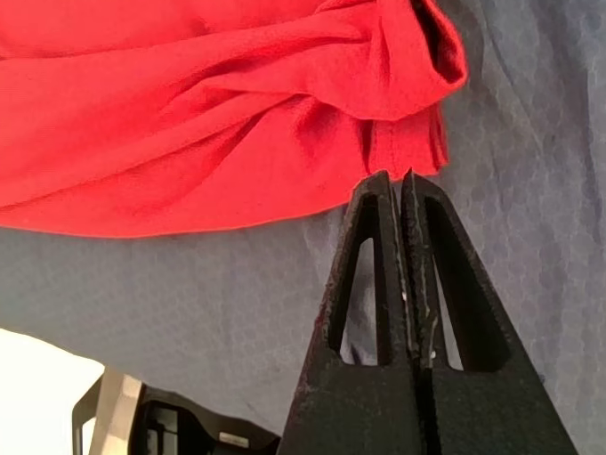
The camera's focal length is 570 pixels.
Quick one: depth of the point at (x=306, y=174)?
22.7 cm.
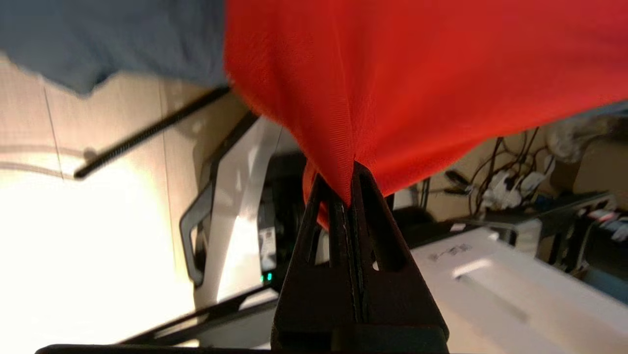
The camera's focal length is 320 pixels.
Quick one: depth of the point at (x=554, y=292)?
30.8 cm.
